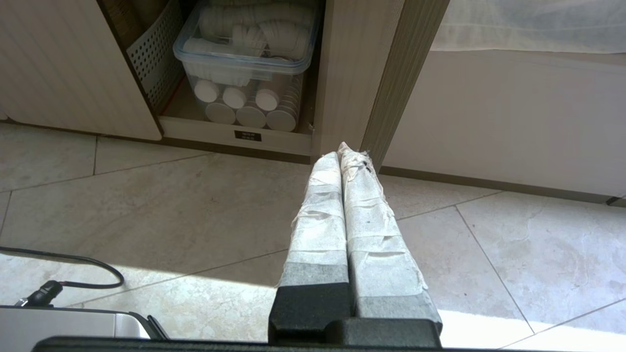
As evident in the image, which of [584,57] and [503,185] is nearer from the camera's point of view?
[584,57]

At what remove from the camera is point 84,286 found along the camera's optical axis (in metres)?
0.66

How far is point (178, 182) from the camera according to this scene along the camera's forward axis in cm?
83.6

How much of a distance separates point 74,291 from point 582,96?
3.631 ft

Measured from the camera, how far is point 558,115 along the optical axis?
64.7 centimetres

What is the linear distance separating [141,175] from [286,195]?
0.39m

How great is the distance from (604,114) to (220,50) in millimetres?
815

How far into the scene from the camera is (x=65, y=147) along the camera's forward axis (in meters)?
0.87

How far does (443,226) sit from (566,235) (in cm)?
33.7

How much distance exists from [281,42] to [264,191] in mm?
377

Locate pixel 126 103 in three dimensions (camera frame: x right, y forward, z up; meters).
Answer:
(-0.443, 0.734, 0.173)

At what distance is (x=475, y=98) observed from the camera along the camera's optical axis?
0.64 m

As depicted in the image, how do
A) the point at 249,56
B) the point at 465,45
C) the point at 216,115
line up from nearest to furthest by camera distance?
the point at 465,45 → the point at 249,56 → the point at 216,115

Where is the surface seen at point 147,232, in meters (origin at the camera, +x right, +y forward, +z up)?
(-0.401, 0.750, -0.134)

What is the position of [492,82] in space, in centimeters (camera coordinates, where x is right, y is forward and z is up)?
(34.2, 60.3, 18.3)

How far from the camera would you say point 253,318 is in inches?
26.05

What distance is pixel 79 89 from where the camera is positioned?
0.72 m

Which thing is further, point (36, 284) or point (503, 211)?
point (503, 211)

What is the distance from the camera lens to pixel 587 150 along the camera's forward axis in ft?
2.37

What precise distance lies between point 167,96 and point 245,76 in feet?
1.12

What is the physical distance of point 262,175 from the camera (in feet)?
2.85

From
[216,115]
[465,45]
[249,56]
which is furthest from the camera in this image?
[216,115]

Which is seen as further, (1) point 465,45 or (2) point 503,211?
(2) point 503,211
